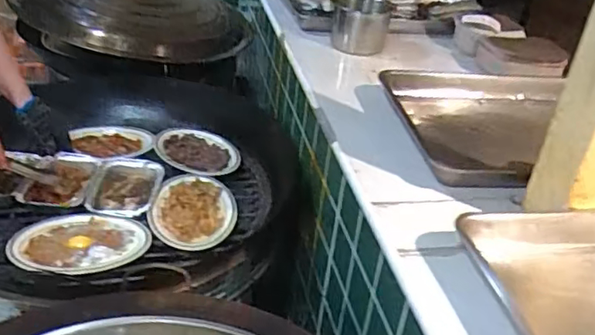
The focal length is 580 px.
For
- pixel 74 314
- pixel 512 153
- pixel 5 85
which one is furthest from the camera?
pixel 5 85

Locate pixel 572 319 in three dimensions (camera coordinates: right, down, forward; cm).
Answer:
(33.8, 18.7, 71.7)

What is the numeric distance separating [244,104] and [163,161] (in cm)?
26.6

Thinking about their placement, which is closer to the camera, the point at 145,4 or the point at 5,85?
the point at 5,85

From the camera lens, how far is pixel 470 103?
129.3 centimetres

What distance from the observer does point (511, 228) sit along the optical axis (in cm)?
81.8

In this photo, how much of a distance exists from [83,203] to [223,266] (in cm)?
35.1

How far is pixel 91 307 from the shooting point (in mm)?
891

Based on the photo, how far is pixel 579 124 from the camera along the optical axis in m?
0.820

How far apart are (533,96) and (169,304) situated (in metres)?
0.908

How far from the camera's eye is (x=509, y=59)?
1.418m

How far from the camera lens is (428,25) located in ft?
5.345

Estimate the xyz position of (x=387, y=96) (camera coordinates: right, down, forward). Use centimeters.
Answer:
(18.4, -14.6, 119.5)

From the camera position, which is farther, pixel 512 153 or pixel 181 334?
pixel 512 153

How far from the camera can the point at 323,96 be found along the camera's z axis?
1.261 m

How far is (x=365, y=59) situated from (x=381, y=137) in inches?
15.22

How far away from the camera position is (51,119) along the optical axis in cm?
136.1

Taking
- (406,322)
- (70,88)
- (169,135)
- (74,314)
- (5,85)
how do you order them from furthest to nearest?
(70,88)
(169,135)
(5,85)
(74,314)
(406,322)

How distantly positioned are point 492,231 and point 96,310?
595 mm

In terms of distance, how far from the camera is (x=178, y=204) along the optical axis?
1.225 metres

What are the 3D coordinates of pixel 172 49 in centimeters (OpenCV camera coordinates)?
(-33.7, -31.9, 157.9)

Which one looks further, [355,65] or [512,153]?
[355,65]

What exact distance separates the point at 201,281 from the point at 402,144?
45.9 cm
